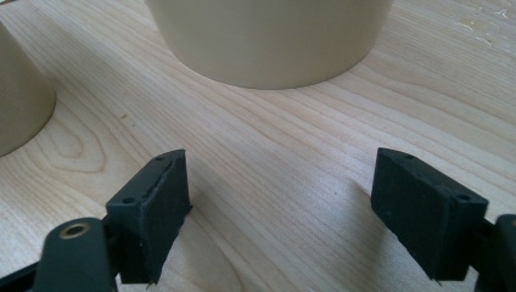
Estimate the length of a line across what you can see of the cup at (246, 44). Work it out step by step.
Physical size ≈ 10.7 cm
Edges: (167, 44), (373, 44)
Apparent size = 373 − 167 = 206 px
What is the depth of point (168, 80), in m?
0.135
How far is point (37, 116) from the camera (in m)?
0.117
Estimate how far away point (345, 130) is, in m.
0.120
